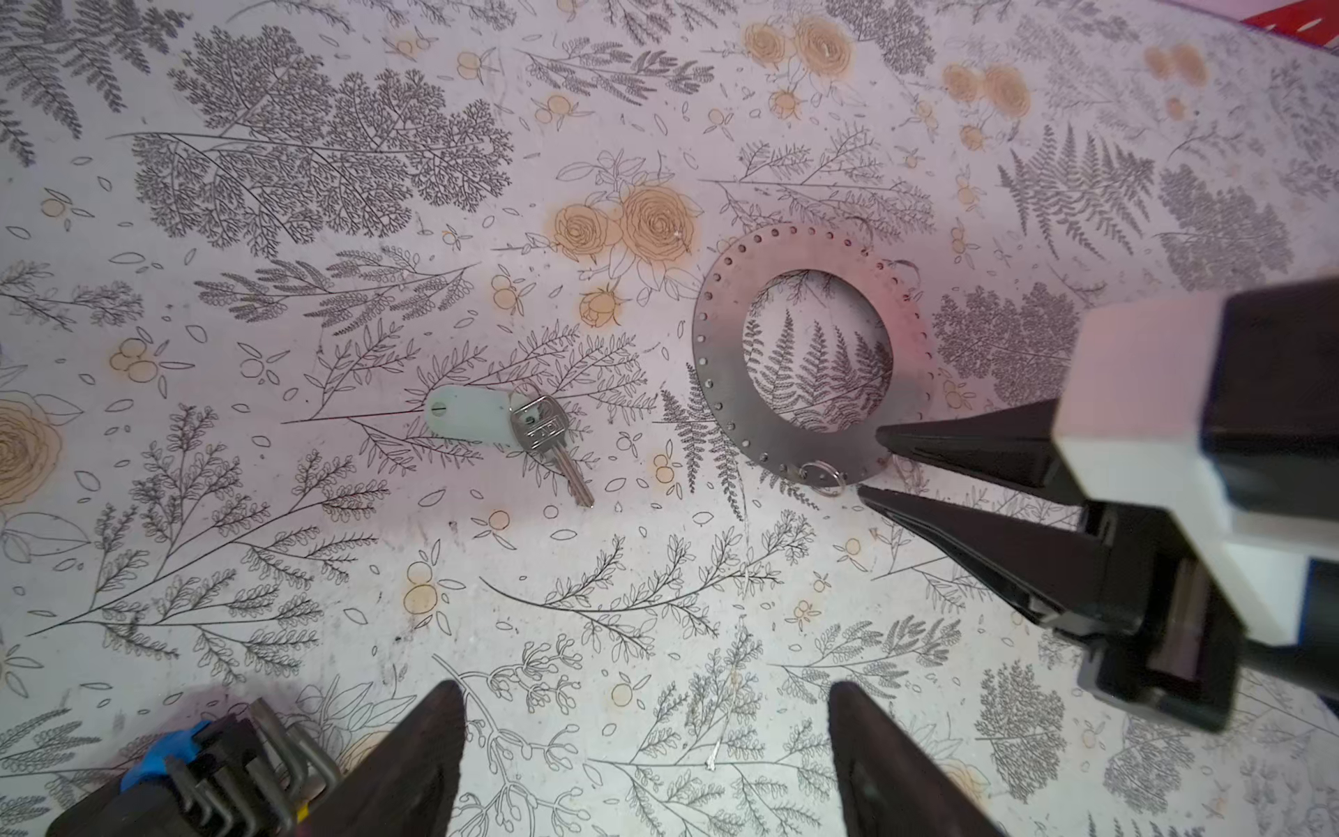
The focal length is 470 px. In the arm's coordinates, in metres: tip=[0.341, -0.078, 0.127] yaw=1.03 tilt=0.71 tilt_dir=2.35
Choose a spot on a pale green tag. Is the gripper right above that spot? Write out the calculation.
Pale green tag: at (468, 413)
Where the gripper would land: (586, 623)
Offset right in the picture ≈ -0.055 m
Offset up in the picture ≈ 0.085 m
Picture right, in the arm's axes = (cos(yaw), sin(yaw)) = (cos(1.03), sin(1.03)) = (0.515, 0.857)
Picture up, in the arm's axes = (-sin(yaw), cos(yaw)) = (-0.857, 0.515)
Move = offset right × picture right + offset up × picture up = -0.055 × (0.515, 0.857) + 0.085 × (-0.857, 0.515) = (-0.101, -0.003) m
Target = tip + move = (0.341, -0.078) + (-0.101, -0.003) = (0.240, -0.081) m
Distance to move = √((-0.101)² + (-0.003)²) = 0.101 m
Lined up (within 0.02 m)? 0.101 ≥ 0.02, so no
